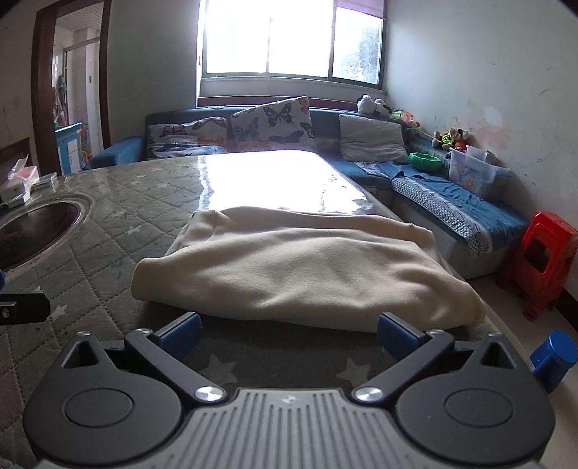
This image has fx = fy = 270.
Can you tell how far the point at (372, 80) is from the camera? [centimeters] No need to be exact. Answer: The distance between the lens and the point at (372, 80) is 284 cm.
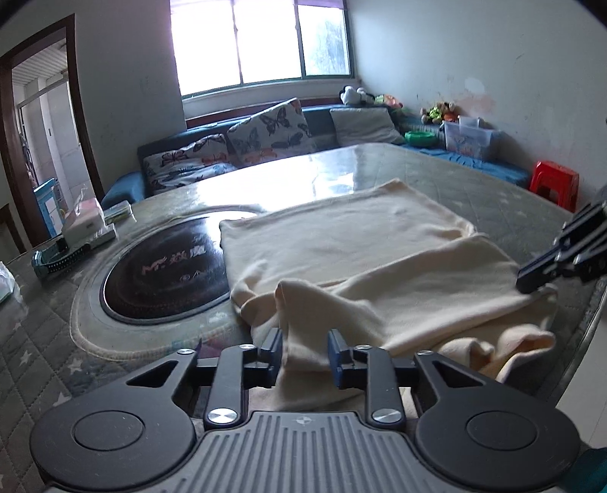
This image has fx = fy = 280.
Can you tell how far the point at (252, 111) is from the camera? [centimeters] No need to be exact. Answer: The distance between the lens and the point at (252, 111) is 224 cm.
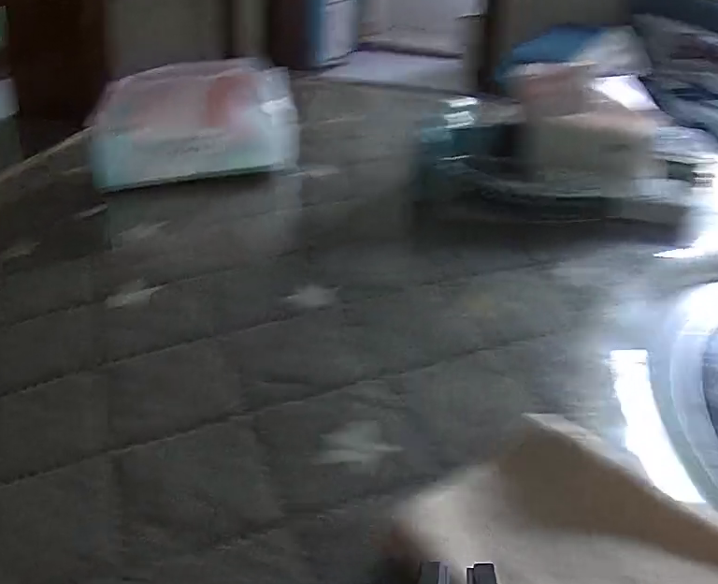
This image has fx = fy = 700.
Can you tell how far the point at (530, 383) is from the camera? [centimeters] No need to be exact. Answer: The distance between the lens and the point at (530, 383) is 27 cm.
